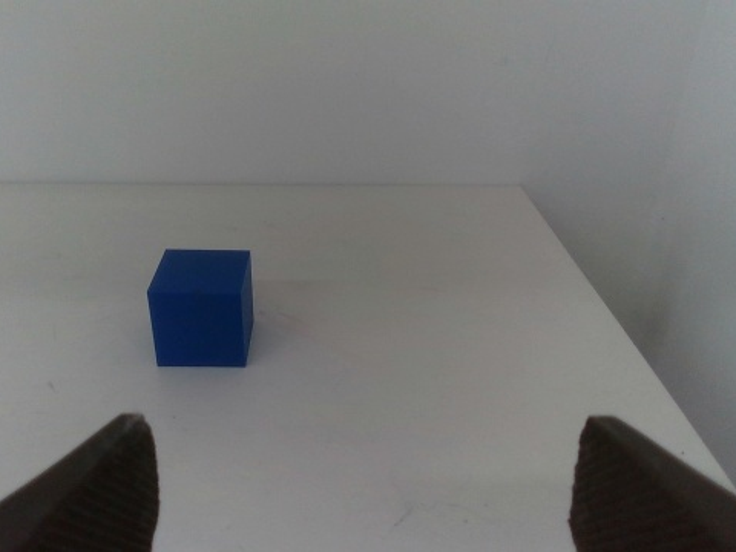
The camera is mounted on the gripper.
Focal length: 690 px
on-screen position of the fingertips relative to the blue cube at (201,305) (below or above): below
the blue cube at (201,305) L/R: left
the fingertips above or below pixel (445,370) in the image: below
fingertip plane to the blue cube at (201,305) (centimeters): 25.3
